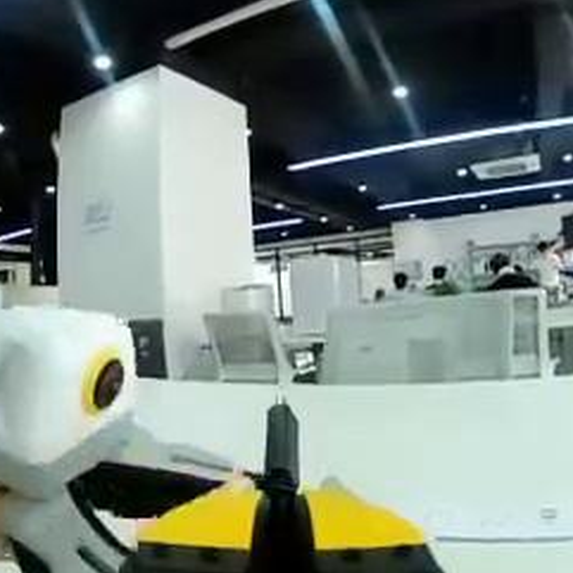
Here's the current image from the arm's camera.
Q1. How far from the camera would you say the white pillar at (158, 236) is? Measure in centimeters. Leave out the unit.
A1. 297.9

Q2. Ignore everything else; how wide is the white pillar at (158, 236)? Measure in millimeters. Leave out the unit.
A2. 1433

